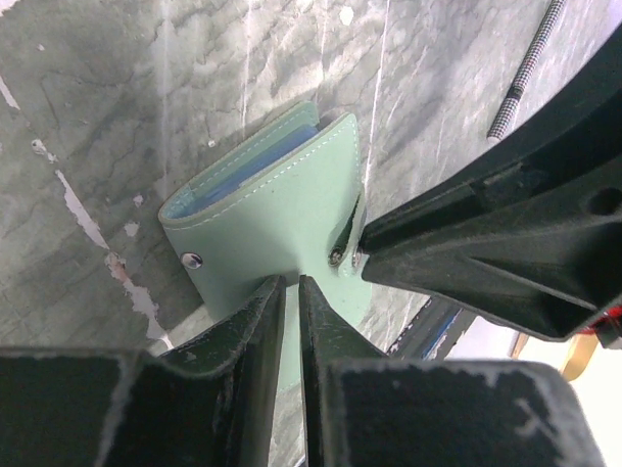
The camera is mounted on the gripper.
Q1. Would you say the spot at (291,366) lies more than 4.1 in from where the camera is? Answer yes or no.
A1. Yes.

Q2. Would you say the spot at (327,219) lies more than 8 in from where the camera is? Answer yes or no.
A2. No.

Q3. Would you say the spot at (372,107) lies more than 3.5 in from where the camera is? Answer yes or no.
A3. Yes.

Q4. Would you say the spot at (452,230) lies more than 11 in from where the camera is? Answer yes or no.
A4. No.

